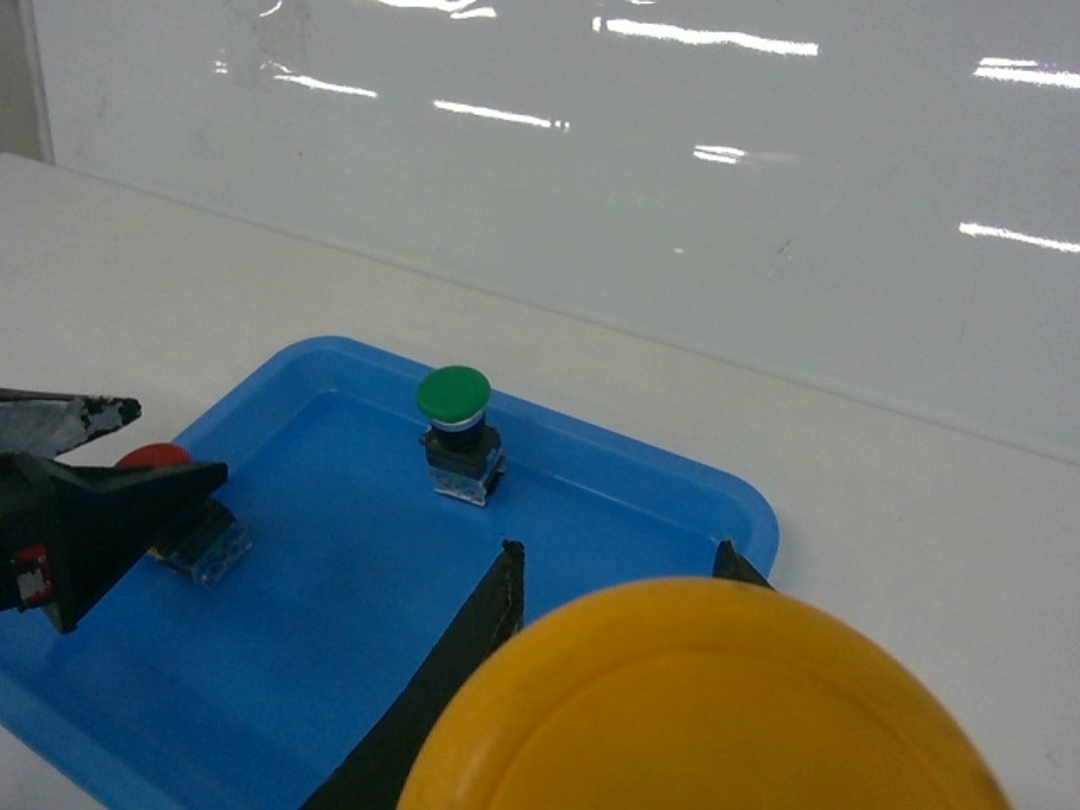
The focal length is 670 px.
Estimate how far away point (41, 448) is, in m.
0.303
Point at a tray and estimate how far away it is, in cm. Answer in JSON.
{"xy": [189, 696], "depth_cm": 30.8}
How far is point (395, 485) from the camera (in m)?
0.394
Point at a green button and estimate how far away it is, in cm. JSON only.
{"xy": [456, 392], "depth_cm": 33.9}
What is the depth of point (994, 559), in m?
0.352
